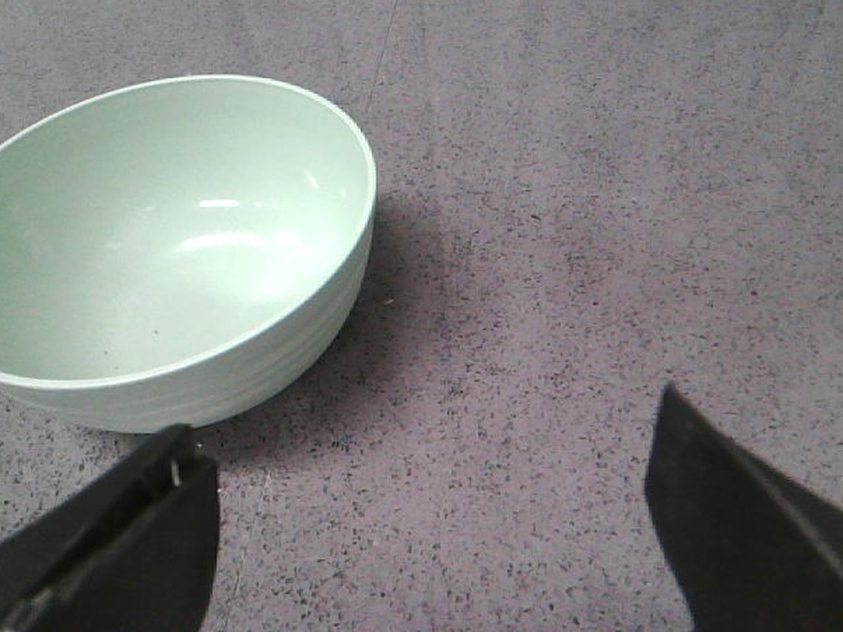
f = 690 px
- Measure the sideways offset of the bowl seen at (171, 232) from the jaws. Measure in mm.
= left: 143
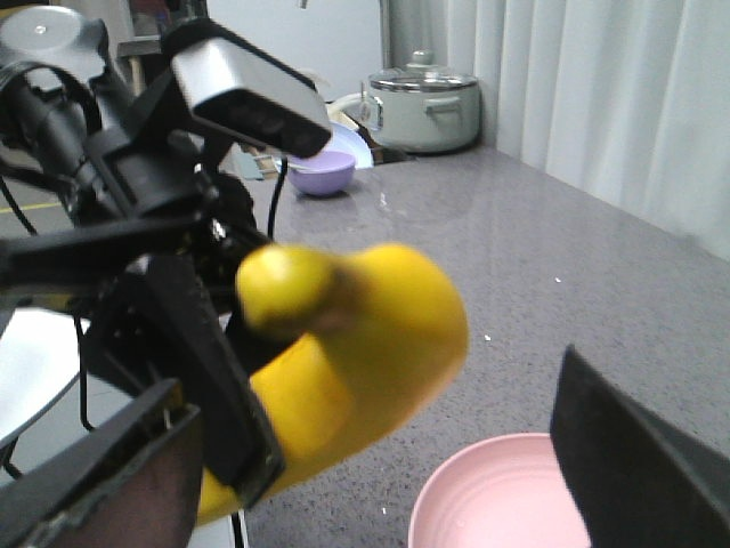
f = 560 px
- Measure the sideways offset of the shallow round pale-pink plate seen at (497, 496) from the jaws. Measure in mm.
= right: 93
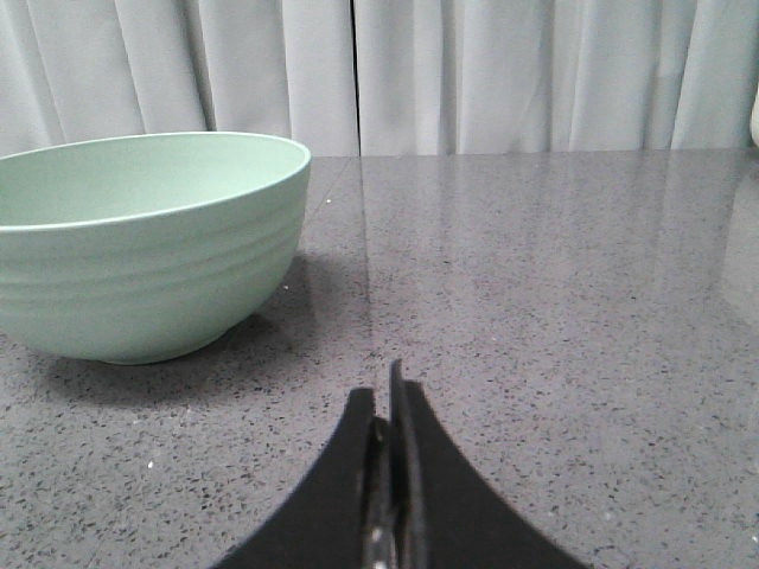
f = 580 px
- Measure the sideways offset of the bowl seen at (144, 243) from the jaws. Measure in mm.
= left: 98
